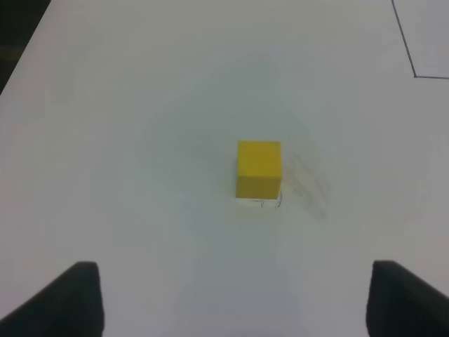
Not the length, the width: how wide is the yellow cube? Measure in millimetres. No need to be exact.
roughly 38 mm
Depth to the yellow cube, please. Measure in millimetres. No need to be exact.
roughly 372 mm
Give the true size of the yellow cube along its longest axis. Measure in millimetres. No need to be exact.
roughly 53 mm
